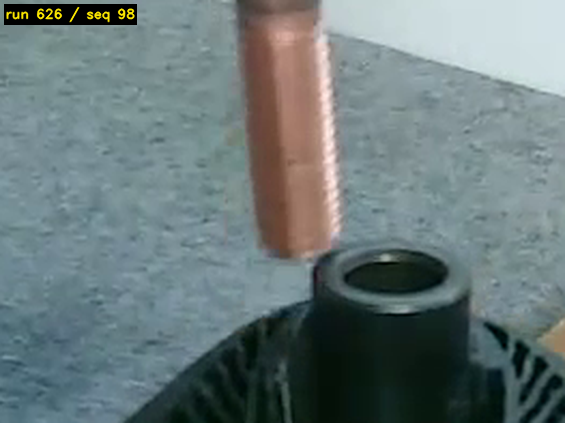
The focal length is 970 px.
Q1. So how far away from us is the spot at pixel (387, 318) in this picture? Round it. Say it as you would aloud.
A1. Eleven centimetres

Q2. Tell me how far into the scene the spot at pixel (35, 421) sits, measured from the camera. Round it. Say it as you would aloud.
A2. Thirty-two centimetres

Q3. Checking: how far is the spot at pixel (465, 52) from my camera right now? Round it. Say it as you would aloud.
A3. Fifty-three centimetres

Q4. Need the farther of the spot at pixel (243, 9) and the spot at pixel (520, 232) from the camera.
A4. The spot at pixel (520, 232)

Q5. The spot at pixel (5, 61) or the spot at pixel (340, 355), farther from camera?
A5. The spot at pixel (5, 61)

